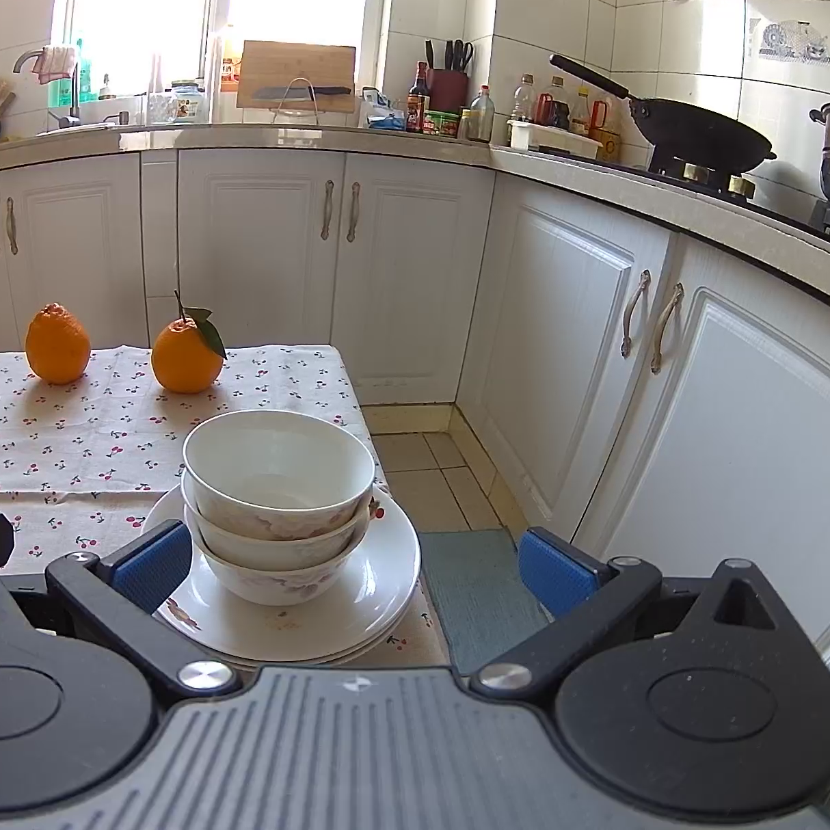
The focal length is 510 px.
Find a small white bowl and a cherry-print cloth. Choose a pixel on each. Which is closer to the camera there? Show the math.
Small white bowl: pixel (269, 473), depth: about 31.3 cm
Cherry-print cloth: pixel (75, 461), depth: about 42.4 cm
Compare the depths: 31.3 < 42.4
Closer to the camera: small white bowl
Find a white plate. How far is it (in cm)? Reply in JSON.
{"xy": [330, 627], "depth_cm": 28.4}
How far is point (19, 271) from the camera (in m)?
1.022
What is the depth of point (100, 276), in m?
1.087
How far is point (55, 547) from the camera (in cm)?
33.5
